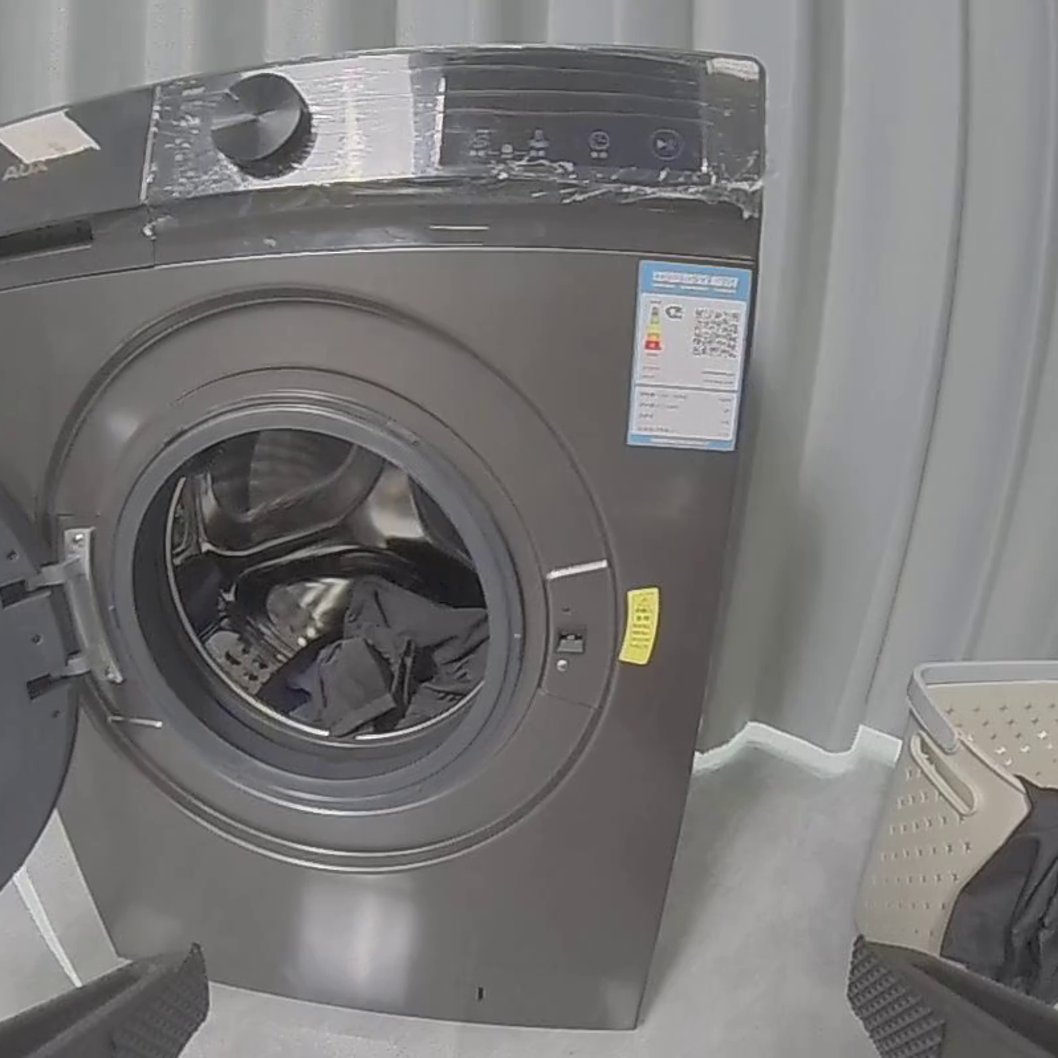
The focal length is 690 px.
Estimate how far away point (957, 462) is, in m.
0.952
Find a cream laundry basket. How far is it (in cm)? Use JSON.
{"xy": [987, 721], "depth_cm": 72.1}
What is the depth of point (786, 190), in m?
0.776
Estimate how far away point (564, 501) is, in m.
0.440
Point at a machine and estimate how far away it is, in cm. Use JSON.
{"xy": [316, 538], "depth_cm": 77.5}
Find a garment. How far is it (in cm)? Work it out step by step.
Position in the image: (403, 658)
Edge pixels: (367, 729), (409, 589)
Apparent size = √((409 − 367)² + (729 − 589)²) = 146 px
True size ≈ 14.4 cm
Distance from the camera = focal length × true size ÷ apparent size = 690 × 14.4 ÷ 146 = 68.1 cm
